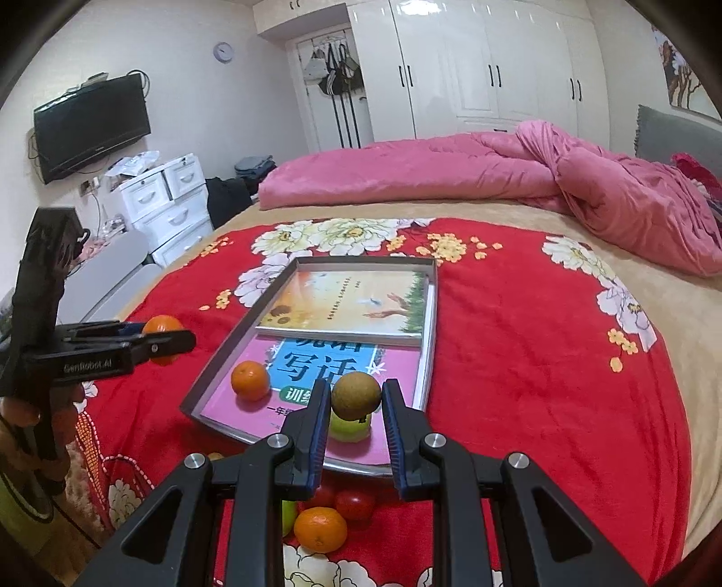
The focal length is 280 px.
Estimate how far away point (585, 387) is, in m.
0.196
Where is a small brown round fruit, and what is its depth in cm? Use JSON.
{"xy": [357, 392], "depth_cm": 11.4}
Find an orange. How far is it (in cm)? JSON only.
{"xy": [319, 528], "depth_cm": 15.0}
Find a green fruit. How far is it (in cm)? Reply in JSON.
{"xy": [344, 430], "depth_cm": 19.7}
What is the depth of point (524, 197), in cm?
60.0
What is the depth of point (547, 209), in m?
0.573
